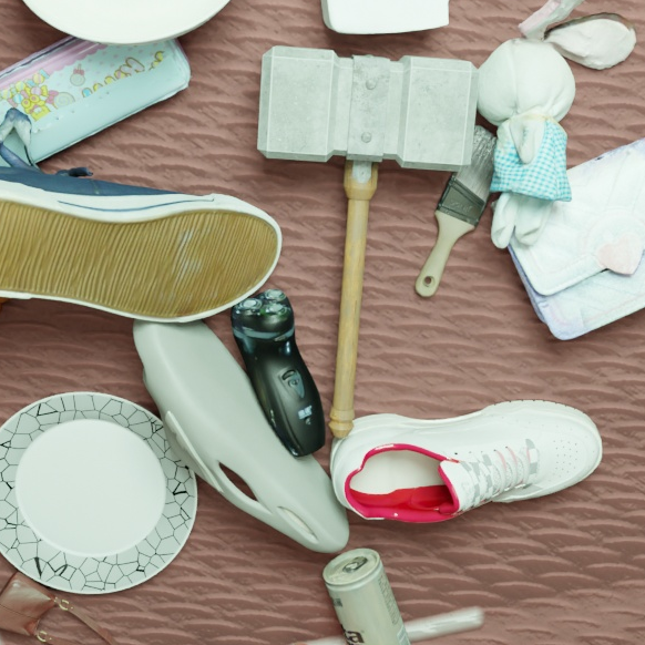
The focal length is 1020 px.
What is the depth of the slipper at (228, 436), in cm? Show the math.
Edge pixels: (138, 320), (325, 552)
Real span across the view ≈ 24.9 cm
Span in pixels = √((325 - 138)² + (552 - 320)²) = 298 px
Depth = focal length × real span / span in pixels = 1020 × 24.9 / 298 = 85.2 cm
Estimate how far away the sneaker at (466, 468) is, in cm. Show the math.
Edge pixels: (330, 475), (603, 449)
Real span across the view ≈ 23.0 cm
Span in pixels = √((603 - 330)² + (475 - 449)²) = 274 px
Depth = focal length × real span / span in pixels = 1020 × 23.0 / 274 = 85.6 cm
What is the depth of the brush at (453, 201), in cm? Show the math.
Edge pixels: (493, 133), (422, 296)
Real span across the view ≈ 14.9 cm
Span in pixels = √((493 - 422)² + (296 - 133)²) = 178 px
Depth = focal length × real span / span in pixels = 1020 × 14.9 / 178 = 85.4 cm
